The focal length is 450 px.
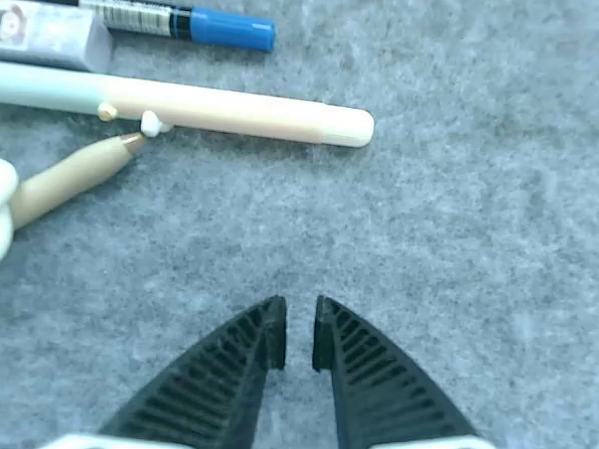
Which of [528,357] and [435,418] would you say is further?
[528,357]

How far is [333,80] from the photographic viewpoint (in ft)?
0.471

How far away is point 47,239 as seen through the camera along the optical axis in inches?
5.40

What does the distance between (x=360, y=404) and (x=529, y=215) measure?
0.086m

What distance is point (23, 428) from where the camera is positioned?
0.427 feet

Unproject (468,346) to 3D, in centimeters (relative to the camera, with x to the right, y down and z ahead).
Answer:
(5.0, 3.6, 13.3)

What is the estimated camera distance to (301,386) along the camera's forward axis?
0.131 m

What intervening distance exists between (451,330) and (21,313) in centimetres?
12.5

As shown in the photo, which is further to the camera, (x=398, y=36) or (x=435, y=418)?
(x=398, y=36)

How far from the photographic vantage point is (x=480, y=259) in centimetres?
13.6

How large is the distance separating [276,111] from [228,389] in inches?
3.10

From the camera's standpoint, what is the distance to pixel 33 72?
13.5 centimetres

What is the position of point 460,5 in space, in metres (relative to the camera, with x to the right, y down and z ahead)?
(0.052, -0.071, 0.147)

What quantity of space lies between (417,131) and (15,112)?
0.408 feet

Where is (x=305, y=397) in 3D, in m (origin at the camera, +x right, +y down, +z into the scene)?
(0.002, 0.050, 0.131)

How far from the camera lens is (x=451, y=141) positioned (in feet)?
0.458

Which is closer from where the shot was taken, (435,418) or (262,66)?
(435,418)

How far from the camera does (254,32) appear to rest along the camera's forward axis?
139 millimetres

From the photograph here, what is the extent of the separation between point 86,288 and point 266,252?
2.09 inches

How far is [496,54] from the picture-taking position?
0.144 metres

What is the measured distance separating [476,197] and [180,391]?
3.97 inches
